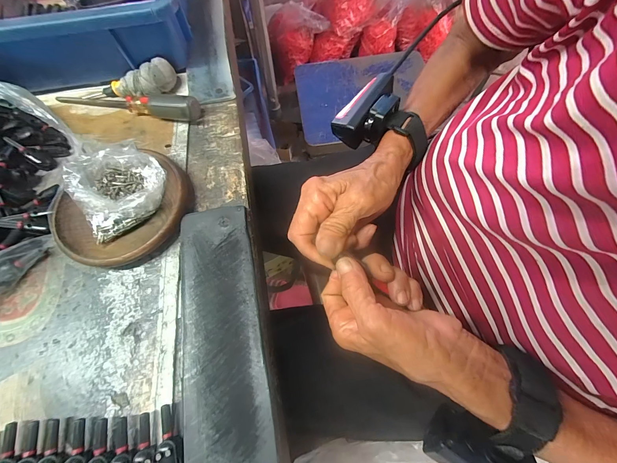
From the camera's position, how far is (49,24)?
255 millimetres

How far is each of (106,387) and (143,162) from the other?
0.18m

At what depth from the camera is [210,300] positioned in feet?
0.72

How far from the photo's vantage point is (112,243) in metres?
0.24

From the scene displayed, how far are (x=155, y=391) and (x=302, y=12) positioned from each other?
1.24 meters

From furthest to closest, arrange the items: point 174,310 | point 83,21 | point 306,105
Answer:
point 306,105 > point 83,21 > point 174,310

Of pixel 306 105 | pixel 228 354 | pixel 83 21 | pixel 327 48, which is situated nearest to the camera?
pixel 228 354

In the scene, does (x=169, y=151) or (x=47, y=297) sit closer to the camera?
(x=47, y=297)

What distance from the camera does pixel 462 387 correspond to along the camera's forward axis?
0.17 metres

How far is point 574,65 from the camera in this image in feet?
0.60

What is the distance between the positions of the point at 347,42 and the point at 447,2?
0.38 meters

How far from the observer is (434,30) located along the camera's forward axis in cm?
108.7

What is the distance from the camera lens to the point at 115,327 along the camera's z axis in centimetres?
22.4

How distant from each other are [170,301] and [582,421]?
0.29 m

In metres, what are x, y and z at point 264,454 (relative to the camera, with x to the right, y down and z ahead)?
(-0.028, 0.143, 0.179)

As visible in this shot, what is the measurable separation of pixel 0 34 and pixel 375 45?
116.0 cm

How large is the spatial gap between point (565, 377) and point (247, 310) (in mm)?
220

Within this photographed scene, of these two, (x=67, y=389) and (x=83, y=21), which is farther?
(x=83, y=21)

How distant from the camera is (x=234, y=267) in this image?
0.23 m

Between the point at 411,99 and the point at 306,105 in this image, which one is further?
the point at 306,105

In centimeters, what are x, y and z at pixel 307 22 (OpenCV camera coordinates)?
(-0.5, -78.9, 105.3)

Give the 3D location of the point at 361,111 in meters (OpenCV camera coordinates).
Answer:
(0.049, -0.111, 0.258)

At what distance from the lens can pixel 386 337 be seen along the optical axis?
0.564 feet
